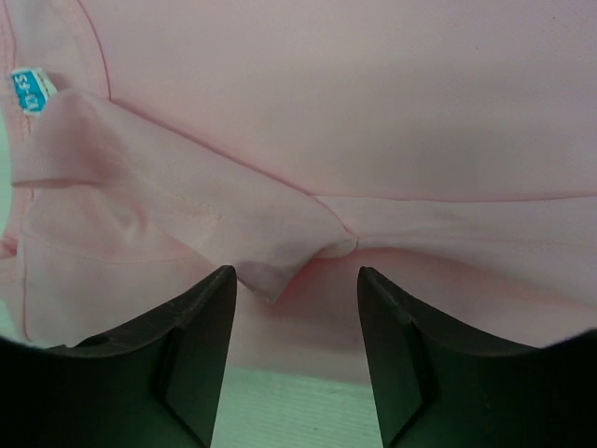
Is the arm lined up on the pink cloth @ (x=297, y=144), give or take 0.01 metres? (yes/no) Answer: No
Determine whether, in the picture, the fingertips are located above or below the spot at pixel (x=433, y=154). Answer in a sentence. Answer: The fingertips appear below the spot at pixel (x=433, y=154) in the picture.
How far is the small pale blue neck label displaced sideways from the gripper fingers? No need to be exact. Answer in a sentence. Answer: Relative to the jaws, the side-to-side position of the small pale blue neck label is 0.14 metres to the left.
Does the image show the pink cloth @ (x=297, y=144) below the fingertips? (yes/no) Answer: No.
